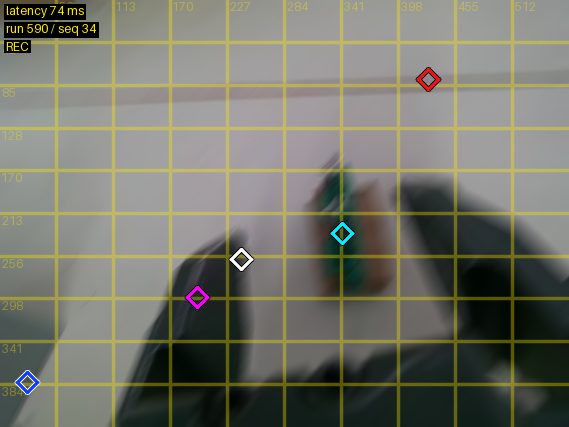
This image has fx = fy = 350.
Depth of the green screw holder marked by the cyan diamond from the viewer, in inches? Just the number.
4.4
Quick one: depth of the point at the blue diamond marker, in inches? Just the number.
5.3
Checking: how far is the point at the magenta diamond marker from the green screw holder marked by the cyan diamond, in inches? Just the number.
2.1
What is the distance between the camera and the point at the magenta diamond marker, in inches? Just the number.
2.8
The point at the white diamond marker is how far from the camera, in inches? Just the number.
4.0
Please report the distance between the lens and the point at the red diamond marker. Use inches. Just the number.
6.6
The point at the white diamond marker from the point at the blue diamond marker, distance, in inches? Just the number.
4.1
